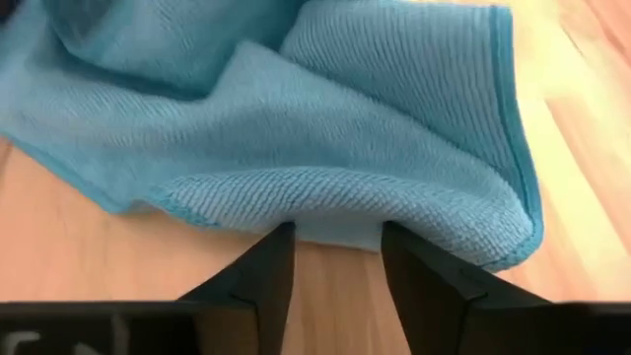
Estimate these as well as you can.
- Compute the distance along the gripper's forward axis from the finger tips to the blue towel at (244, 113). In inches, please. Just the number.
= 0.5
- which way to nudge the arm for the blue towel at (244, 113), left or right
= left
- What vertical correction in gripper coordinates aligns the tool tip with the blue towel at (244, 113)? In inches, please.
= up: 1.5
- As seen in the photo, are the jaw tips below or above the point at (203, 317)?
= above
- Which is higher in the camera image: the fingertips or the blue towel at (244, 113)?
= the blue towel at (244, 113)
